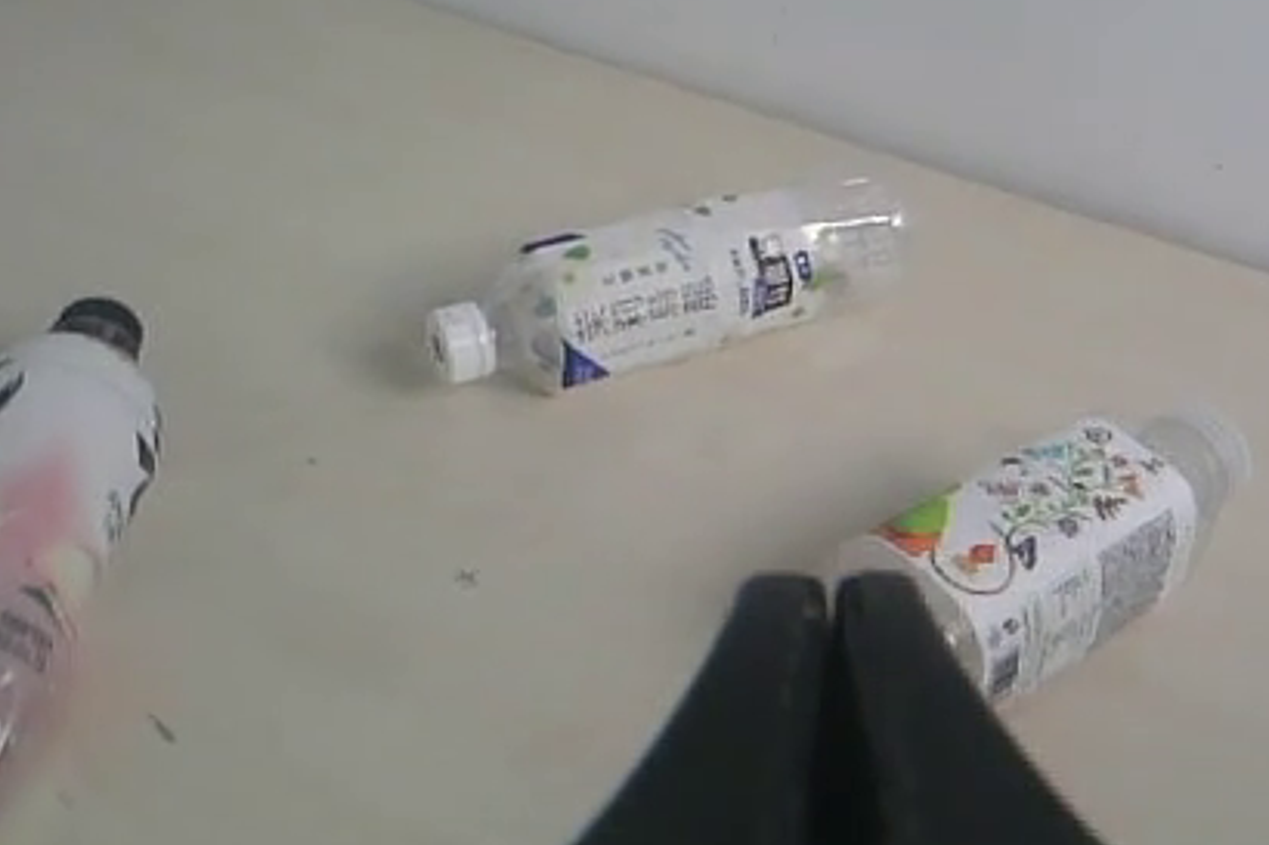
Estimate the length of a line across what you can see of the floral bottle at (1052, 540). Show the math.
Physical size: about 6.8 cm
Endpoints: (1006, 457), (1107, 638)
Size in the image = sqrt((1107 - 1006)^2 + (638 - 457)^2) = 207 px
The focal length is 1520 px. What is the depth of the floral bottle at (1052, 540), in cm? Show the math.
Depth = focal length * physical size / size in the image = 1520 * 6.8 / 207 = 49.9 cm
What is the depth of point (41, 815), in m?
0.444
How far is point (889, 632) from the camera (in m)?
0.104
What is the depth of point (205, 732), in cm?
47.4
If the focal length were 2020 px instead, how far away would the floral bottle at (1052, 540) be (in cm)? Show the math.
Depth = focal length * physical size / size in the image = 2020 * 6.8 / 207 = 66.4 cm
